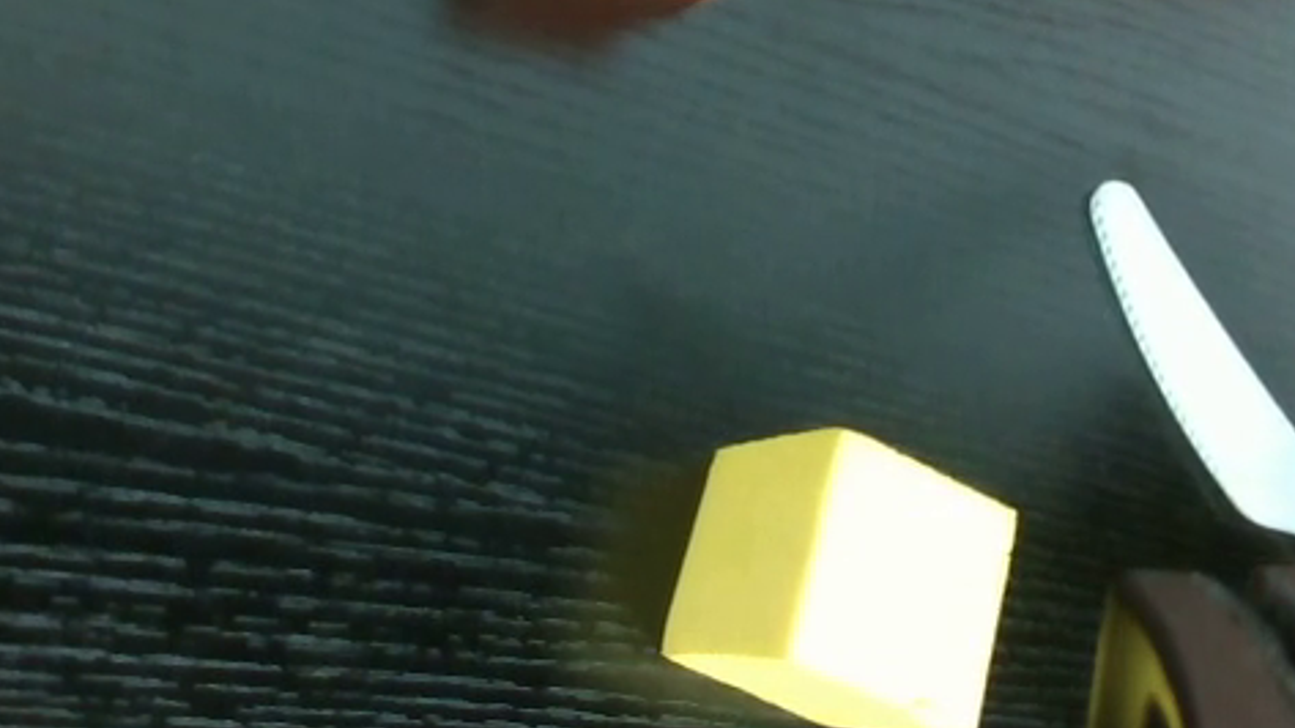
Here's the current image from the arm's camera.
**Question:** Which side of the yellow cube at (844, 567) would you tap to send it away from the middle of the picture, right or left?
**Answer:** left

**Question:** Suppose someone pokes the yellow cube at (844, 567) so it slides right in the picture; does it go away from the centre or toward the centre of the frame?
**Answer:** away from the centre

